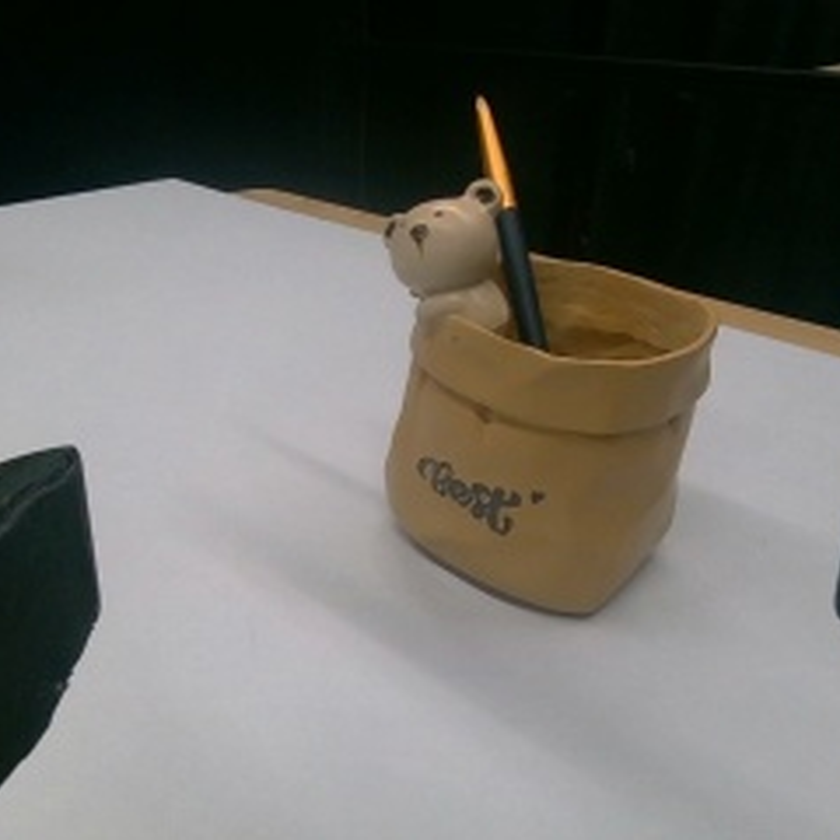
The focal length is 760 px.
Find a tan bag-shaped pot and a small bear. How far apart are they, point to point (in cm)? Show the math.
Tan bag-shaped pot: pixel (537, 446), depth ≈ 18.3 cm
Small bear: pixel (439, 236), depth ≈ 18.3 cm
Offset in the image plane ≈ 5.6 cm
Depth offset = 18.3 − 18.3 = 0.0 cm
Straight-line distance = √(offset in the image plane² + depth offset²) = √(5.6² + 0.0²) = 5.6 cm
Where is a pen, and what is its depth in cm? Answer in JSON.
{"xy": [505, 246], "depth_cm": 19.7}
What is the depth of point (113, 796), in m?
0.156
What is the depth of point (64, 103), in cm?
98.4
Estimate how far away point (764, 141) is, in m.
1.586
